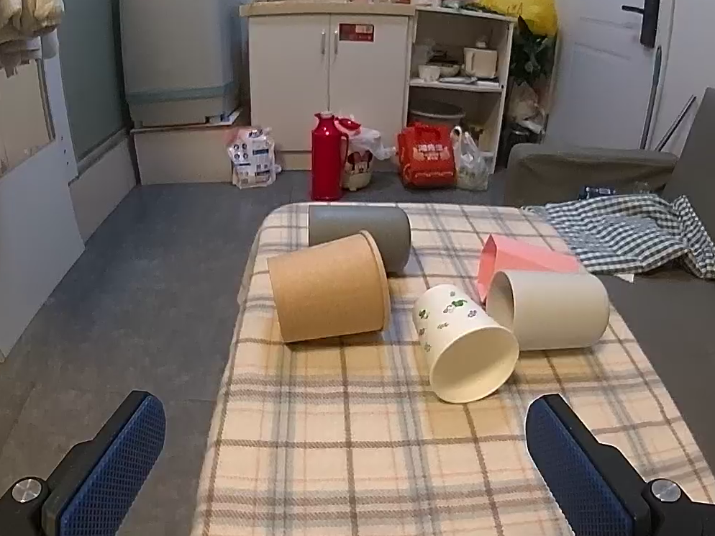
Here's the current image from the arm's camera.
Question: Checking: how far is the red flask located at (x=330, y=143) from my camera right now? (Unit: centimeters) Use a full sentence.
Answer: Along the camera's viewing axis, the red flask located at (x=330, y=143) is 165.7 centimeters out.

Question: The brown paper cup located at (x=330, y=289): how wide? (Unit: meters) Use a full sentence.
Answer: The brown paper cup located at (x=330, y=289) is roughly 0.089 meters across.

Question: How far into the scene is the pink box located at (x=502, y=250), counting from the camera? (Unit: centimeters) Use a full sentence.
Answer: The pink box located at (x=502, y=250) has a depth from the camera of 39.9 centimeters.

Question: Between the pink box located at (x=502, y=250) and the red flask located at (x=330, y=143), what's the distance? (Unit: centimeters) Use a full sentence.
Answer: From the pink box located at (x=502, y=250) to the red flask located at (x=330, y=143) it is 135.8 centimeters.

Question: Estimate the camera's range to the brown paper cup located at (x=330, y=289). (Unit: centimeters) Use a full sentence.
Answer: The camera sees the brown paper cup located at (x=330, y=289) at a depth of 34.2 centimeters.

